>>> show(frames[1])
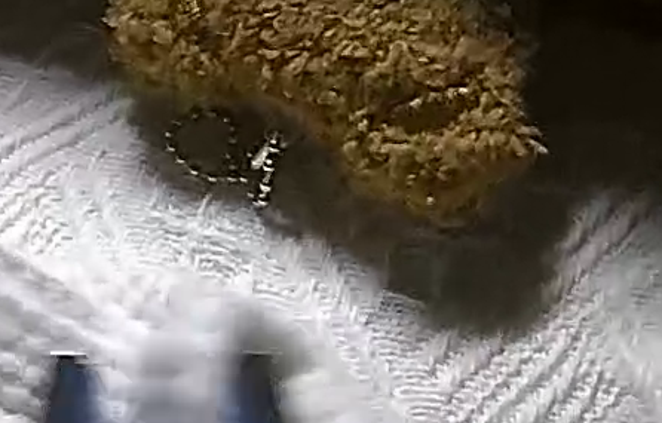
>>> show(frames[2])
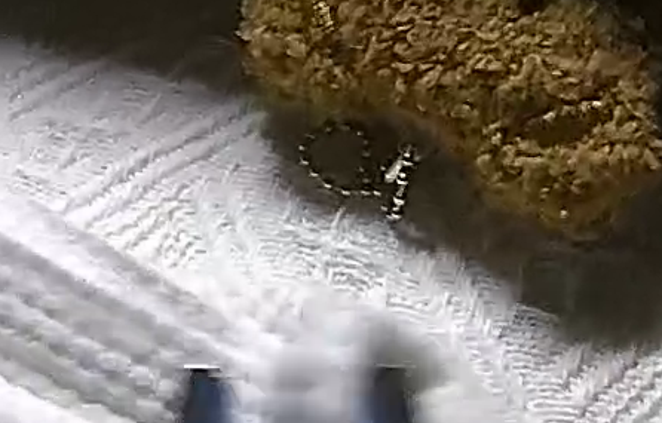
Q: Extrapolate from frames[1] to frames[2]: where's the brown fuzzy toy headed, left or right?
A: right
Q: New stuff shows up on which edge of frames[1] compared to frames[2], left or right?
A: right
